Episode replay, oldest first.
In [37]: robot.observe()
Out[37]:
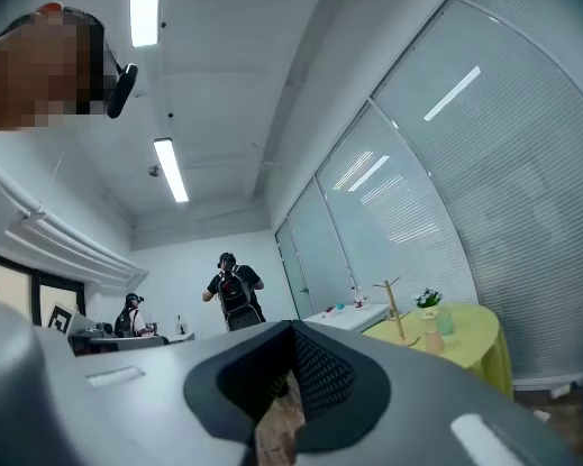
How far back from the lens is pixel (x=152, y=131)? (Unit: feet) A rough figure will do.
about 6 ft

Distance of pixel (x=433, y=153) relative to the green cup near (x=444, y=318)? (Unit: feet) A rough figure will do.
about 3 ft

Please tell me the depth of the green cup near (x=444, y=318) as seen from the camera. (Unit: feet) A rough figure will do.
about 2 ft

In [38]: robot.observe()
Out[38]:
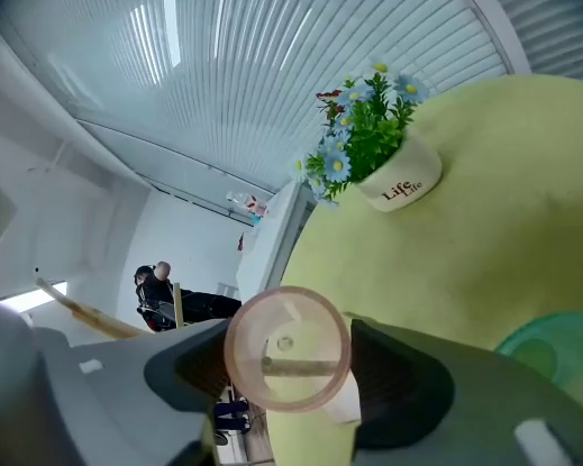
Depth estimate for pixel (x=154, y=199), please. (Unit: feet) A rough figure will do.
about 8 ft

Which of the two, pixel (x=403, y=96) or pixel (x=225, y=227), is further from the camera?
pixel (x=225, y=227)

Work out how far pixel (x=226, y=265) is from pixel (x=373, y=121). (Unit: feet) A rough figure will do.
about 10 ft

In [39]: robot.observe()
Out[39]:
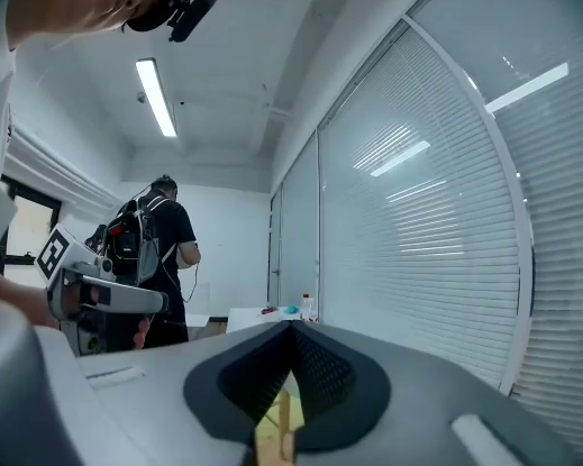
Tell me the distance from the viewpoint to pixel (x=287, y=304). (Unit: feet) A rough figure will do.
about 6 ft

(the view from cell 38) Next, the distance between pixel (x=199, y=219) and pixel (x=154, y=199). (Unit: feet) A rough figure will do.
about 3 ft

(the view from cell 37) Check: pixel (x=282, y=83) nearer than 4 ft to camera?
nope

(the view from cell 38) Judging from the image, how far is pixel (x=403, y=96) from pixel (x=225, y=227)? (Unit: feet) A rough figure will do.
about 10 ft

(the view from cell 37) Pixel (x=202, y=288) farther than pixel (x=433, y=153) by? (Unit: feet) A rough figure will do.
about 7 ft

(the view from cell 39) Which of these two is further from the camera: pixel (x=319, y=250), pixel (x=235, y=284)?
pixel (x=235, y=284)

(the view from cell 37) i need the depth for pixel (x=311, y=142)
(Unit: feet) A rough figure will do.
about 6 ft

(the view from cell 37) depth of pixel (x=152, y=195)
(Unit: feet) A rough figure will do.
about 9 ft

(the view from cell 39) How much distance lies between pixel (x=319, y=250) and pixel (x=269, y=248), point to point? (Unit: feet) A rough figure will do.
about 7 ft

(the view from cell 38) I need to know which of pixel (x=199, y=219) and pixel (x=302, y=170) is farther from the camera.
pixel (x=199, y=219)

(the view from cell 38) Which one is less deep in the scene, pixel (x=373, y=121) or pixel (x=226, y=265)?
pixel (x=373, y=121)

